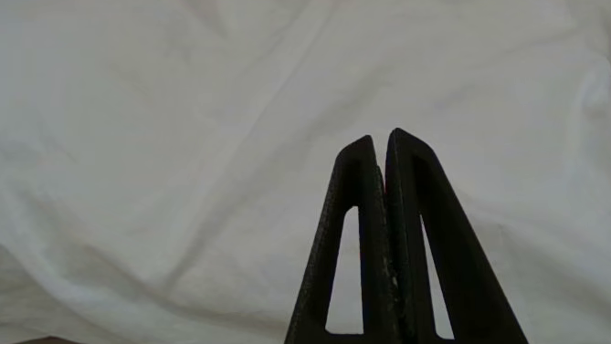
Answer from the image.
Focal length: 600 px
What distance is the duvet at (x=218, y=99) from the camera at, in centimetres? 42.2 centimetres from the camera.
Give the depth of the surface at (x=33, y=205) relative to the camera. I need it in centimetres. That's 40.8 centimetres.
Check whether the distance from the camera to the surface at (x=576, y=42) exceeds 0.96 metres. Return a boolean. false
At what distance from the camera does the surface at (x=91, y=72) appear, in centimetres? Approximately 43.9 centimetres.
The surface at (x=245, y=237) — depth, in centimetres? About 37.6 centimetres.
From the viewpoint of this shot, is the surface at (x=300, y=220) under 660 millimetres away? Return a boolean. true
